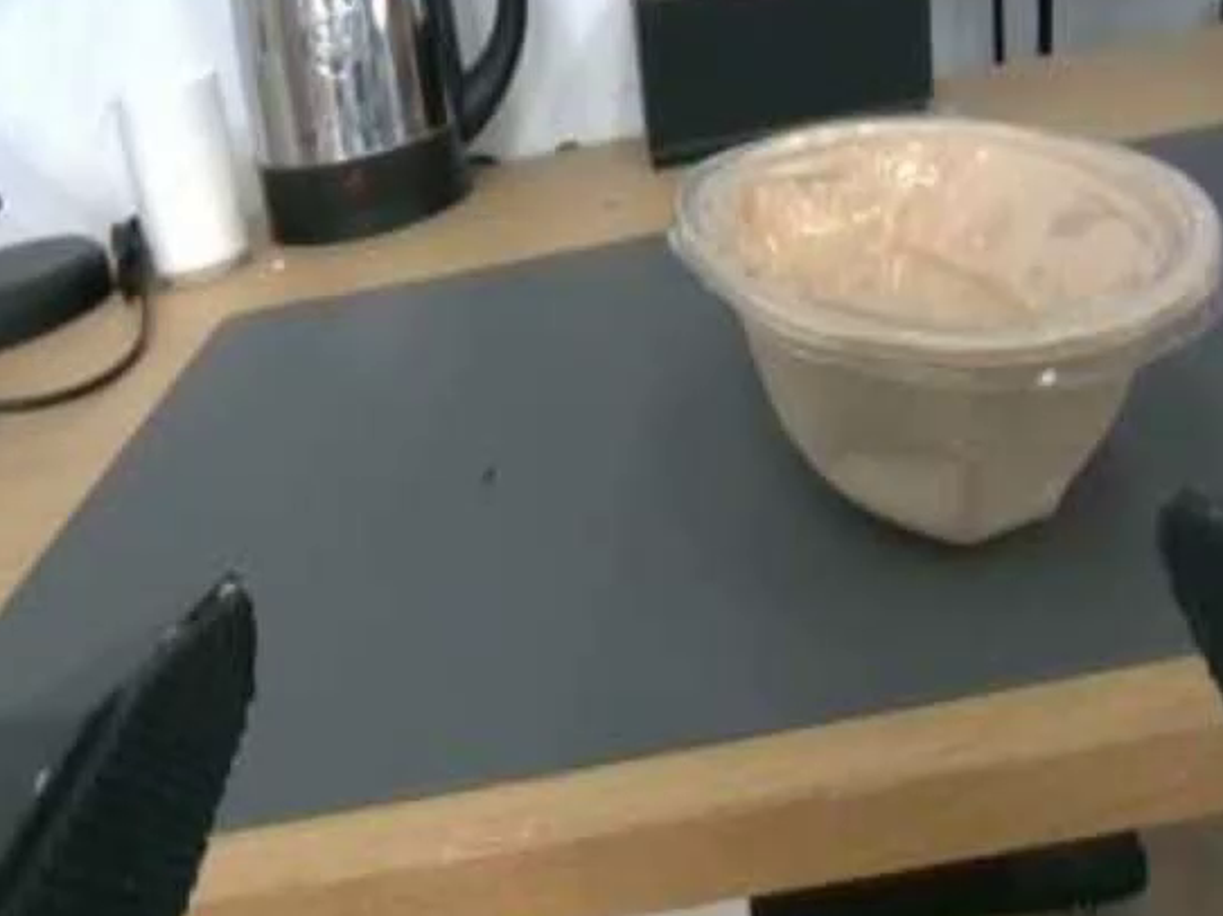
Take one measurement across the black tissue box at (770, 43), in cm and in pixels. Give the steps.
True size ≈ 19.5 cm
Opposite edges: (641, 68), (927, 15)
Size in the image = √((927 − 641)² + (68 − 15)²) = 291 px
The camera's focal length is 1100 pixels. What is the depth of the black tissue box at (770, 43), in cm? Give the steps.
Depth = focal length × true size ÷ size in the image = 1100 × 19.5 ÷ 291 = 73.7 cm
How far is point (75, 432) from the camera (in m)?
0.53
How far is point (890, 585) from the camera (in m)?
0.31
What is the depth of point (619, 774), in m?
0.27
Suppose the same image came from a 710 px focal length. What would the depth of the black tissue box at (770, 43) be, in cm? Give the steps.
Depth = focal length × true size ÷ size in the image = 710 × 19.5 ÷ 291 = 47.6 cm
